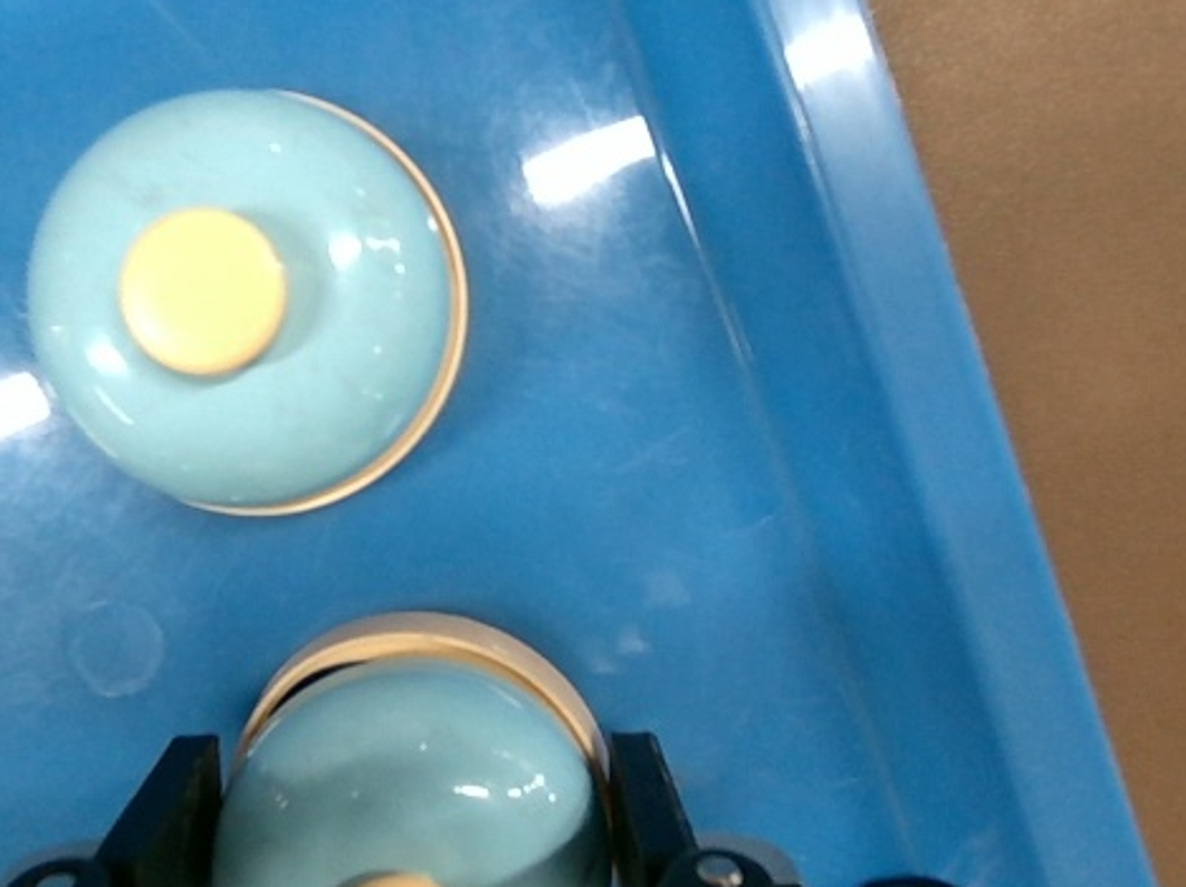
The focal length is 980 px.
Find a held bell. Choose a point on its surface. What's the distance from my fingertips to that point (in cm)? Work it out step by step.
Where the fingertips would meet: at (411, 774), depth: about 16.4 cm
Held bell: at (413, 885), depth: about 12.1 cm
Forward = object depth - fingertip depth = 12.1 - 16.4 = -4.3 cm
Right of the fingertips: about 0.3 cm
Down from the fingertips: about -0.2 cm
Distance = sqrt(forward^2 + right^2 + down^2) = sqrt((-4.3)^2 + 0.3^2 + (-0.2)^2) = 4.3 cm
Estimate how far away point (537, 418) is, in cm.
16.1
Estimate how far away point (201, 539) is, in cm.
16.2
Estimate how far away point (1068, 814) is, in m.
0.135
